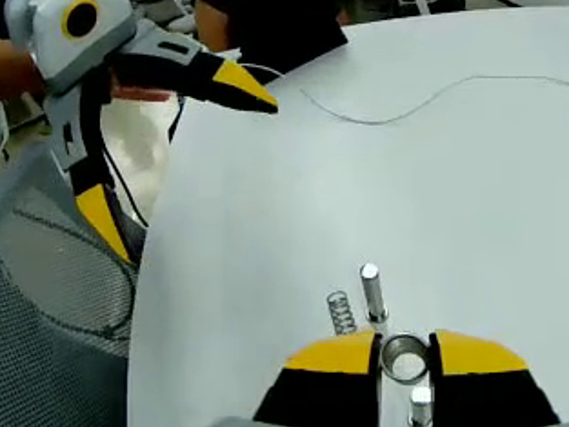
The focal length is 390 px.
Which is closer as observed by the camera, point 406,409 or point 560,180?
point 406,409

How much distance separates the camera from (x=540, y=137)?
367 mm

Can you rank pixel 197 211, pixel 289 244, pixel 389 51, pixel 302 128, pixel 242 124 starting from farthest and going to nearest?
pixel 389 51, pixel 242 124, pixel 302 128, pixel 197 211, pixel 289 244

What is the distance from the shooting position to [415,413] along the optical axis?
188 mm

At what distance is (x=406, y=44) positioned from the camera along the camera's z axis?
63.3 centimetres

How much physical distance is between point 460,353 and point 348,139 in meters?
0.380

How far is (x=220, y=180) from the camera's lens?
44.8 cm

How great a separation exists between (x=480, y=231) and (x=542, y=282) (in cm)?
7.4

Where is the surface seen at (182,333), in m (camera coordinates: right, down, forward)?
(-0.091, 0.101, 0.310)

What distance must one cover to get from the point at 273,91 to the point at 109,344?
435 mm

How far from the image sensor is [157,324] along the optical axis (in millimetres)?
322

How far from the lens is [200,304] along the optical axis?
1.072 feet

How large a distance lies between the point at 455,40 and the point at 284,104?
35.9cm

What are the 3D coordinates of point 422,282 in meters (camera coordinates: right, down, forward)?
(0.105, 0.057, 0.286)

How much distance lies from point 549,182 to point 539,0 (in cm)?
327.4

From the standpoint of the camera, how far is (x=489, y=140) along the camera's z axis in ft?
1.260

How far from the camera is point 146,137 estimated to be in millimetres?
2373

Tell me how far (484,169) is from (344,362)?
0.333 metres

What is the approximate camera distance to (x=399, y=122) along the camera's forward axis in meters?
0.450

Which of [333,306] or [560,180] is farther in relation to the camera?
[560,180]

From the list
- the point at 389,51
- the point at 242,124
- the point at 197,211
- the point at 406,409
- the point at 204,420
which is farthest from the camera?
the point at 389,51

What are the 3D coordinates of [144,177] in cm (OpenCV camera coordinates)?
(-79.0, -16.9, 203.9)

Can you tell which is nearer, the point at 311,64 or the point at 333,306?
the point at 333,306
